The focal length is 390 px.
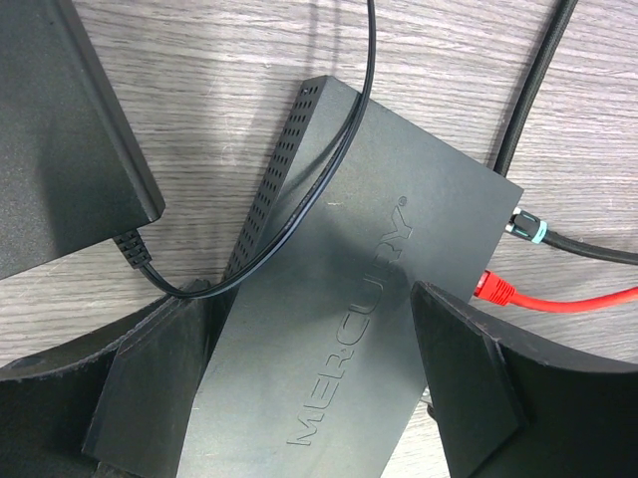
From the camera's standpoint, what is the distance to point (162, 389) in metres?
0.102

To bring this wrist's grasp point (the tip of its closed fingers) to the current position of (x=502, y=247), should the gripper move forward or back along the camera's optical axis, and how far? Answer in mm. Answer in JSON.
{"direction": "forward", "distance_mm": 53}

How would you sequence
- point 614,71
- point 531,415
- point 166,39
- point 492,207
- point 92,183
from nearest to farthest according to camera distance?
point 531,415, point 92,183, point 166,39, point 492,207, point 614,71

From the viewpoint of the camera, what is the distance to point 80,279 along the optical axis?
0.135 metres

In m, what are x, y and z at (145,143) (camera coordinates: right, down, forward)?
(-0.059, -0.033, 0.131)

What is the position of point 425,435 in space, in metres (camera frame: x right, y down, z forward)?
(0.061, 0.112, 0.224)

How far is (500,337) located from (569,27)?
0.547 ft

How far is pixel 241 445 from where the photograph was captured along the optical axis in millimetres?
150

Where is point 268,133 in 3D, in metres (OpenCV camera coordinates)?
(-0.019, -0.039, 0.144)

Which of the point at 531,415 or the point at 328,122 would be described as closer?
the point at 531,415

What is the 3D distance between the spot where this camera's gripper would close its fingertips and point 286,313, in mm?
15

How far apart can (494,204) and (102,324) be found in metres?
0.158

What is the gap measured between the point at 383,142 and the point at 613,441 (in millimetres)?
102

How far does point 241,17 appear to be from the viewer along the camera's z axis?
0.425 ft

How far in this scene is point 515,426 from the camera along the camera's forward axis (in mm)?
72

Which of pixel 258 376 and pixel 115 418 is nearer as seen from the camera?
pixel 115 418

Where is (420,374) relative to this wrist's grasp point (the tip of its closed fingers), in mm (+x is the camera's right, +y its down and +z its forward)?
(47, 40, 21)

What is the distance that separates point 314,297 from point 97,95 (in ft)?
0.296

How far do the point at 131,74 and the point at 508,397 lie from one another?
136 millimetres

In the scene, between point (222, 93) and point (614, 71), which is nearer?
point (222, 93)

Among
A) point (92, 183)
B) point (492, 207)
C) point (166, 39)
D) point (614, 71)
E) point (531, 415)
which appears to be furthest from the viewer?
point (614, 71)

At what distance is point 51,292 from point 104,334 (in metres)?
0.061

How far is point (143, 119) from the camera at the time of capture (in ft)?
0.421

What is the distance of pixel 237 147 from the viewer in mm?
142

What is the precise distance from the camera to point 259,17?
132mm

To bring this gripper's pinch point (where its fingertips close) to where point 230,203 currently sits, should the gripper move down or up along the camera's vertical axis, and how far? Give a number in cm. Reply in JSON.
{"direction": "up", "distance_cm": 3.2}

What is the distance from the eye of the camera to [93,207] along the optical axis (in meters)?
0.099
